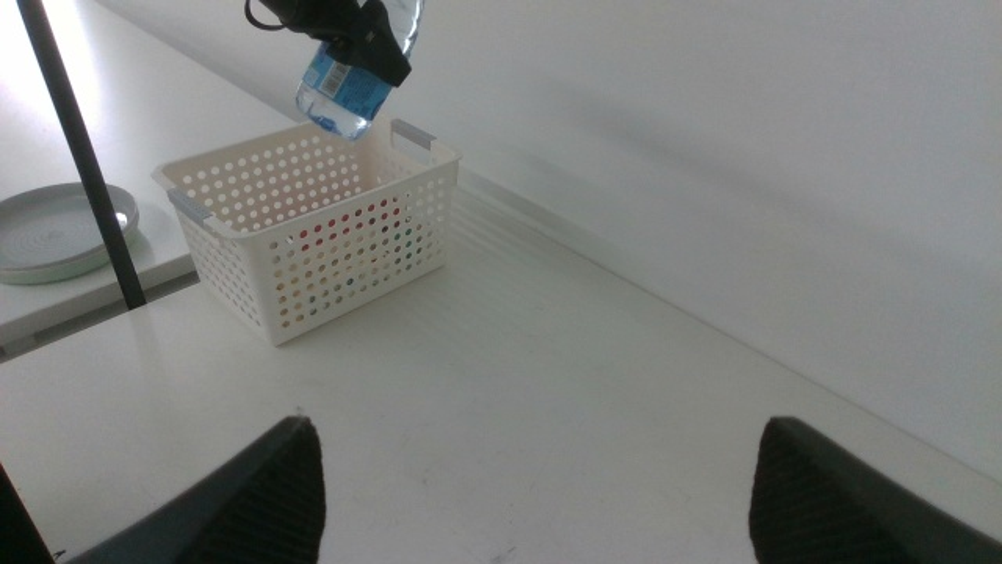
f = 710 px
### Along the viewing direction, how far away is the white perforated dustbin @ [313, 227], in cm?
About 66.0 cm.

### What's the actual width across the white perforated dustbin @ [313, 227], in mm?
About 289 mm.

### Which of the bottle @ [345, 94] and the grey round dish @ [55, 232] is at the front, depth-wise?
The bottle.

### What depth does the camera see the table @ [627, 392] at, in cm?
About 67.6 cm.

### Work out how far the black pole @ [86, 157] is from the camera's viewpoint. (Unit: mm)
About 635 mm.

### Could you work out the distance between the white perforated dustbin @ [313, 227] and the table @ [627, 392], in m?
About 0.334 m.

